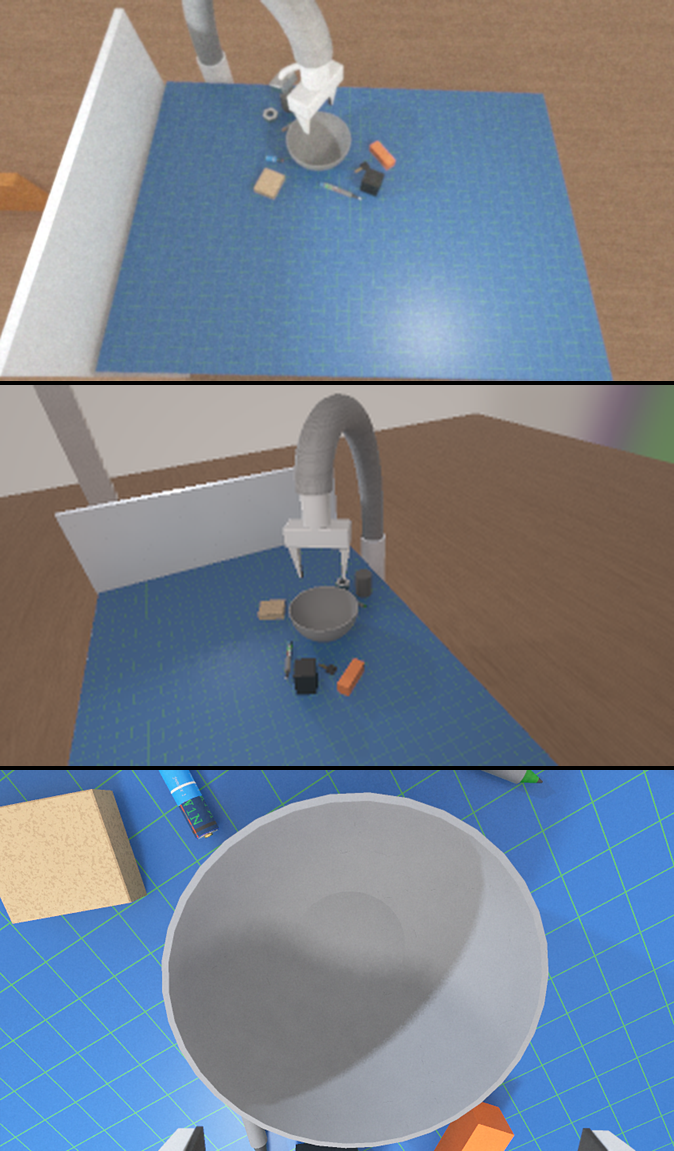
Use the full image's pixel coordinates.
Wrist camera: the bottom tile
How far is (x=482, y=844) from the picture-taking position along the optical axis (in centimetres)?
17.1

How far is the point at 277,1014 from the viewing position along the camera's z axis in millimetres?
264

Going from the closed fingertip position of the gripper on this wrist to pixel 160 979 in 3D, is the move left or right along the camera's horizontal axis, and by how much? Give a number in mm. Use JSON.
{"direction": "left", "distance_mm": 130}

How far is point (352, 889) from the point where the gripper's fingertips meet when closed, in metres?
0.168

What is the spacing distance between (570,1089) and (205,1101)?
27.0cm

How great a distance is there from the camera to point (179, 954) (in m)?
0.197

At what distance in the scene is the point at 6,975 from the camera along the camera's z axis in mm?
272

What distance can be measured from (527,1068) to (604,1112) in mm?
76

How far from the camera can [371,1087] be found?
25.4 centimetres

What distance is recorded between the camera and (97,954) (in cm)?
26.8

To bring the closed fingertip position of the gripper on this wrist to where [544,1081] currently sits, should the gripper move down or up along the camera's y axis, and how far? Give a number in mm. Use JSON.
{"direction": "down", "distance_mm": 41}

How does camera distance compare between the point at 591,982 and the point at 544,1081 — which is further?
the point at 544,1081

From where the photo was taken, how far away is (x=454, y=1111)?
8.65 inches

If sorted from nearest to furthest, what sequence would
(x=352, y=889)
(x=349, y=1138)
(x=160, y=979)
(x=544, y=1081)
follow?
(x=349, y=1138), (x=352, y=889), (x=160, y=979), (x=544, y=1081)

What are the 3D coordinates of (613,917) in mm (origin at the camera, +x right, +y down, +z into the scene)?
(175, -27, 264)

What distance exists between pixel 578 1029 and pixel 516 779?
0.573 ft

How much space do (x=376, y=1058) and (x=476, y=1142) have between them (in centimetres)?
9.8

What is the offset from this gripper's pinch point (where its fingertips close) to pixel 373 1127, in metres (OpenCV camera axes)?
(0.006, 0.045, 0.123)

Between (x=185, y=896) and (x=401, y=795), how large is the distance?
13.5 centimetres

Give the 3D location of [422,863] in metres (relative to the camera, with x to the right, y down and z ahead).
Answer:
(0.046, -0.052, 0.226)

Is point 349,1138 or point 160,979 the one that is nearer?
point 349,1138

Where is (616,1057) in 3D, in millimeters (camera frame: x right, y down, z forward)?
(201, 70, 300)

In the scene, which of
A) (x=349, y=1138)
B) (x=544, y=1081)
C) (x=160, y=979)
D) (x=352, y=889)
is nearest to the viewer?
(x=349, y=1138)

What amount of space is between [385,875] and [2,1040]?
11.15 inches

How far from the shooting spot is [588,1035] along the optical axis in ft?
0.964

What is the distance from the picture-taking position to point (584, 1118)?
319 millimetres
